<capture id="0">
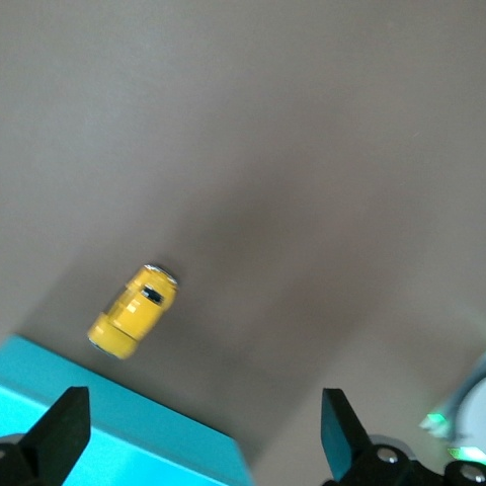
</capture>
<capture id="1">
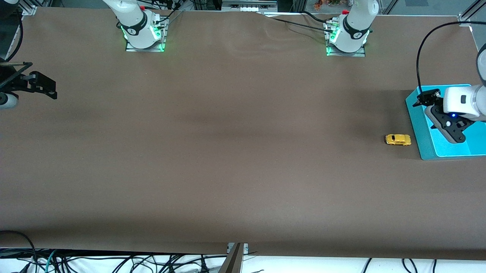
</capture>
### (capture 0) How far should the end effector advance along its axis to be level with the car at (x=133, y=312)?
21.3 centimetres

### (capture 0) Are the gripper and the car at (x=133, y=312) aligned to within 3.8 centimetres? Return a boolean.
false

